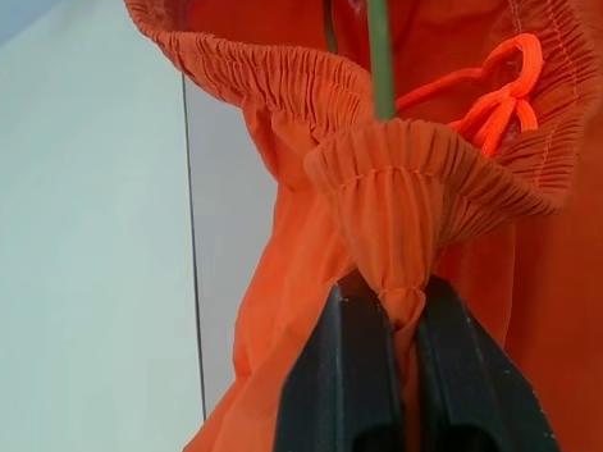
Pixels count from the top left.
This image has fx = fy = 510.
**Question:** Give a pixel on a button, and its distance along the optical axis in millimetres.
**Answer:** no button in view

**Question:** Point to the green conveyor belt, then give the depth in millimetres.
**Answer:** no green conveyor belt in this image

